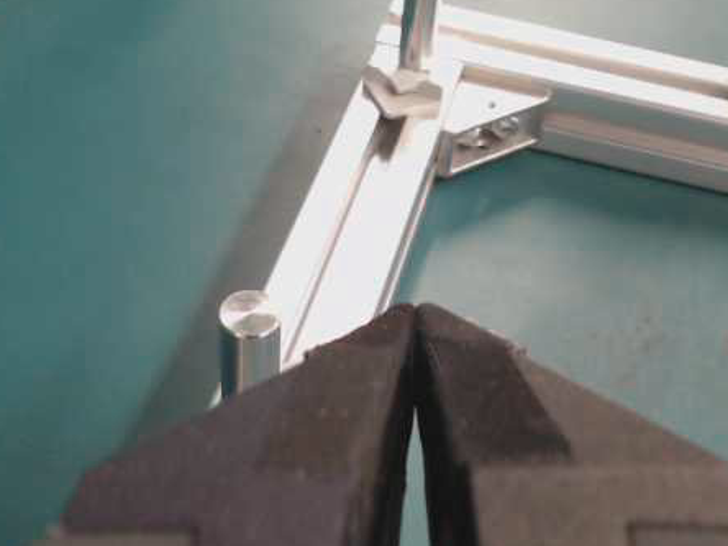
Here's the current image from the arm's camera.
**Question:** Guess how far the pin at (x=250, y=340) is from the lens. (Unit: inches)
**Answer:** 7.7 in.

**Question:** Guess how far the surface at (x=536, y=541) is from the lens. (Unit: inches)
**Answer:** 2.8 in.

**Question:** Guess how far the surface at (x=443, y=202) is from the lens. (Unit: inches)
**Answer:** 13.5 in.

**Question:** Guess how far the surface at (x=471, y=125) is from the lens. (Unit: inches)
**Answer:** 13.2 in.

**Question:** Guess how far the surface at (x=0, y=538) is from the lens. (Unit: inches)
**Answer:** 9.8 in.

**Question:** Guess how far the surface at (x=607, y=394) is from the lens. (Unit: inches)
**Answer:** 11.6 in.

